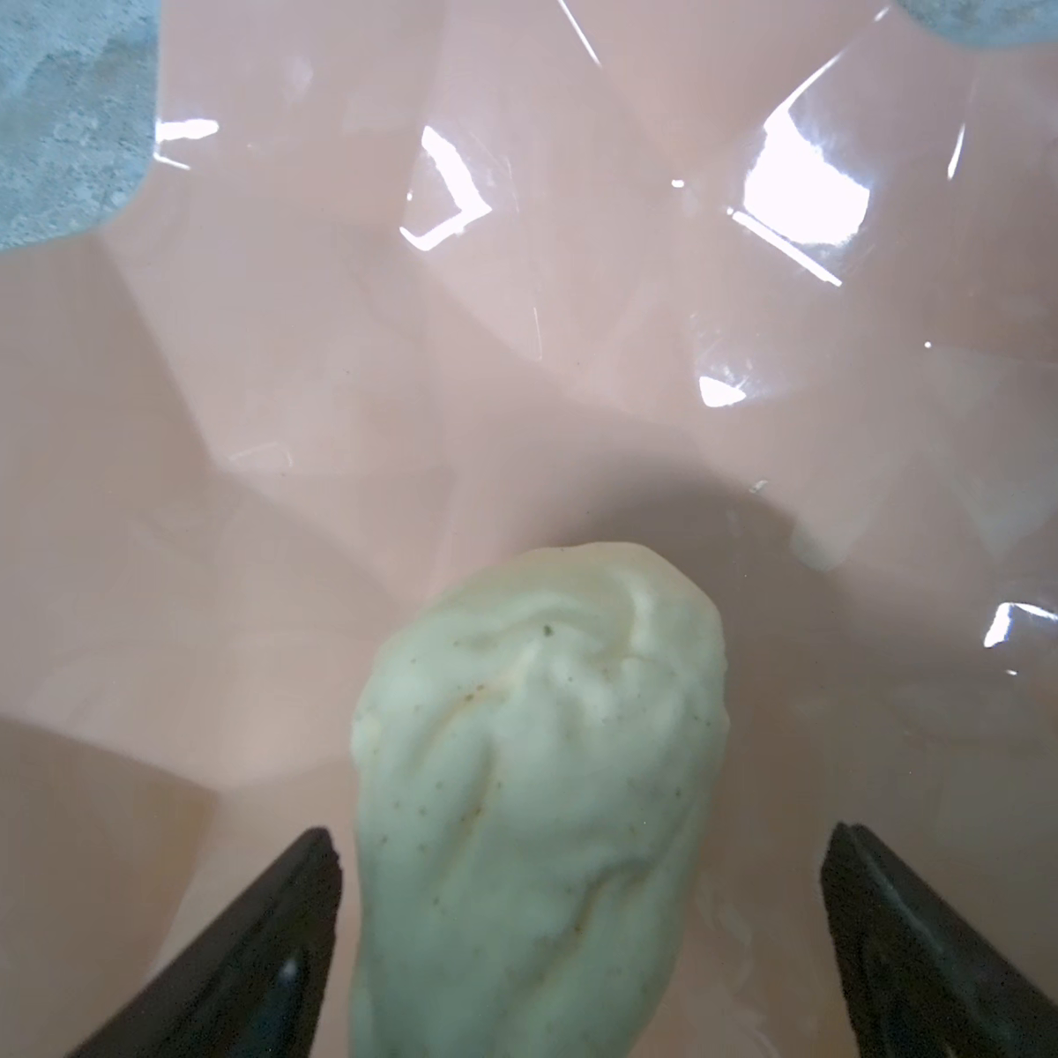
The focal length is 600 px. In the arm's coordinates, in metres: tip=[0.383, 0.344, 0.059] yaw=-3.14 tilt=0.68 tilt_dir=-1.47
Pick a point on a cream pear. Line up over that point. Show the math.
Cream pear: at (535, 733)
Where the gripper would land: (574, 860)
Error right in the picture ≈ -0.004 m
Error up in the picture ≈ 0.020 m
Picture right, in the arm's axes = (cos(yaw), sin(yaw)) = (cos(-3.14), sin(-3.14)) = (-1.000, -0.002)
Picture up, in the arm's axes = (-sin(yaw), cos(yaw)) = (0.002, -1.000)
Move = error right × picture right + error up × picture up = -0.004 × (-1.000, -0.002) + 0.020 × (0.002, -1.000) = (0.004, -0.020) m
Target = tip + move = (0.383, 0.344) + (0.004, -0.020) = (0.387, 0.324) m
Length of the move = √(0.004² + (-0.020)²) = 0.02040 m
Lined up before the move (within 0.02 m)? 0.02040 ≥ 0.02, so no
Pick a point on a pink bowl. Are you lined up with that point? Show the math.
Pink bowl: at (352, 320)
Where the gripper would land: (574, 860)
Error right in the picture ≈ -0.056 m
Error up in the picture ≈ 0.104 m
Picture right, in the arm's axes = (cos(yaw), sin(yaw)) = (cos(-3.14), sin(-3.14)) = (-1.000, -0.002)
Picture up, in the arm's axes = (-sin(yaw), cos(yaw)) = (0.002, -1.000)
Move = error right × picture right + error up × picture up = -0.056 × (-1.000, -0.002) + 0.104 × (0.002, -1.000) = (0.056, -0.104) m
Target = tip + move = (0.383, 0.344) + (0.056, -0.104) = (0.439, 0.240) m
Length of the move = √(0.056² + (-0.104)²) = 0.118 m
Lined up (within 0.02 m)? 0.118 ≥ 0.02, so no
